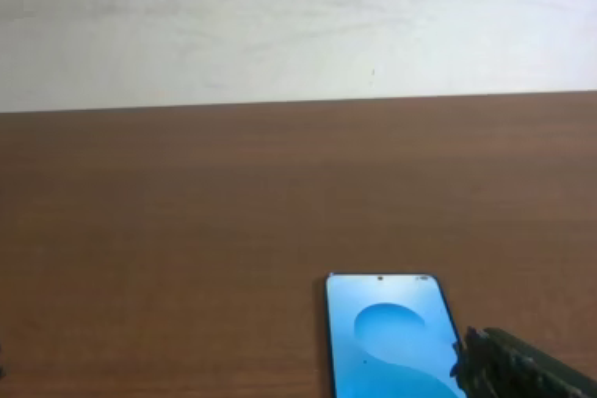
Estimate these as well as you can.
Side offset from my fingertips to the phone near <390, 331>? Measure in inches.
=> right 3.6
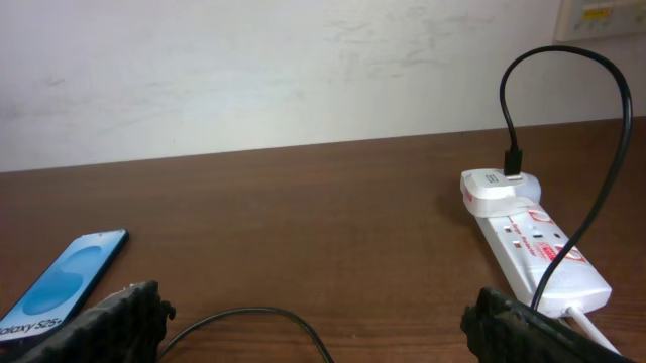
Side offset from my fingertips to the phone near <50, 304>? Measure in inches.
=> left 11.0
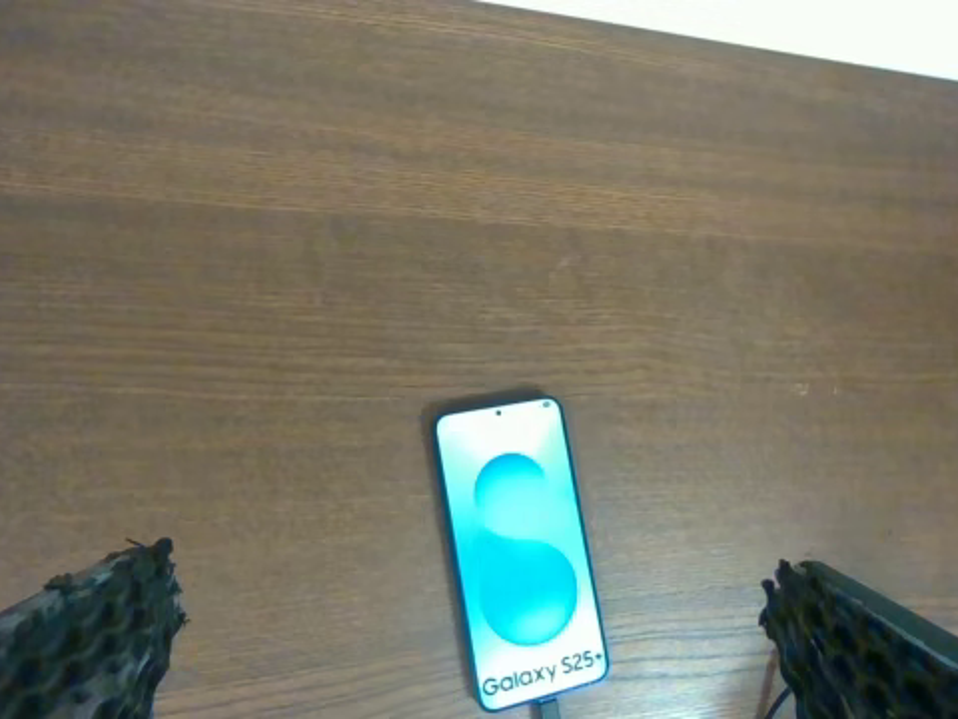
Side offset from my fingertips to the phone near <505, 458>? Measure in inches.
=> right 0.4
